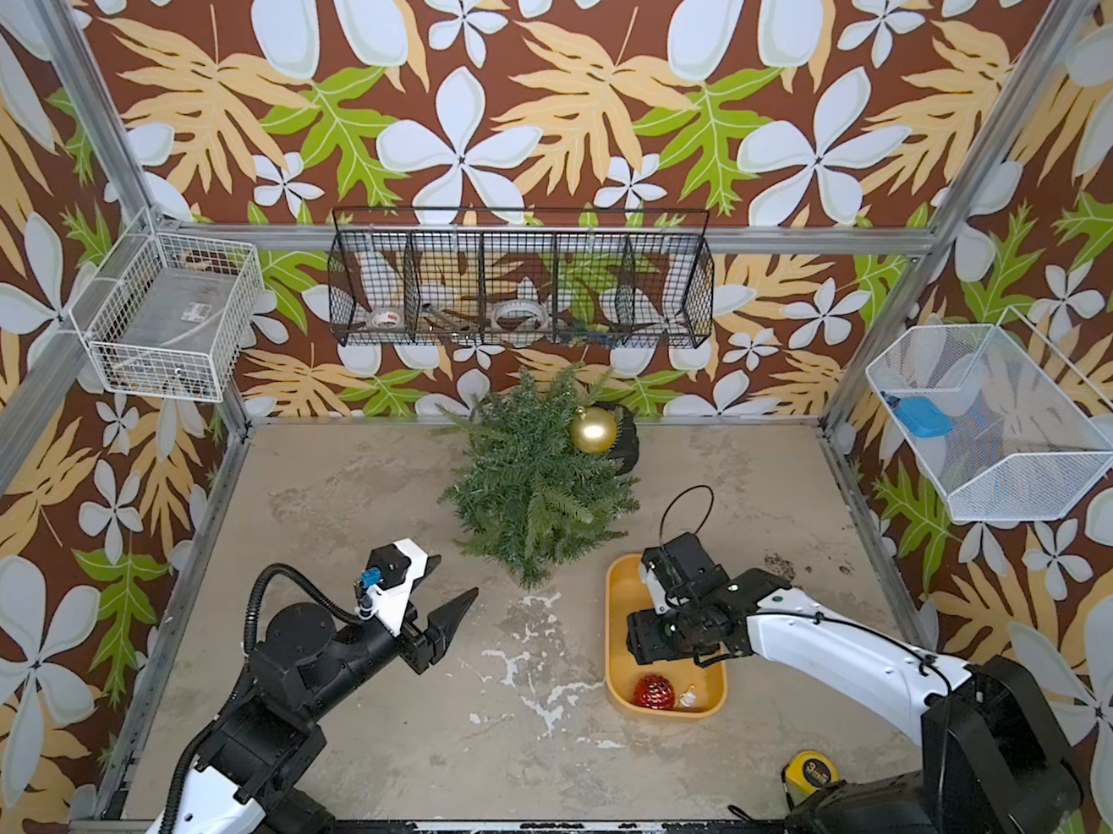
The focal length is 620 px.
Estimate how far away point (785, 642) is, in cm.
57.7
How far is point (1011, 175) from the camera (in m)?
0.83
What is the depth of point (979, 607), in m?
0.88
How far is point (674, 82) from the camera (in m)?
0.80
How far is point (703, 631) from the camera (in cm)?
65.5
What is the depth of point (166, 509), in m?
1.02
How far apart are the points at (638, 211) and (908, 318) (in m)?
0.51
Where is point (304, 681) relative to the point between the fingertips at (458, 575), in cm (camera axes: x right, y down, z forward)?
-12.0, 6.8, -15.5
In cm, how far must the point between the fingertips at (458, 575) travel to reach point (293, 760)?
24.3
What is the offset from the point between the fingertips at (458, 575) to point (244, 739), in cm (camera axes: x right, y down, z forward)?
-17.3, 11.9, -15.2
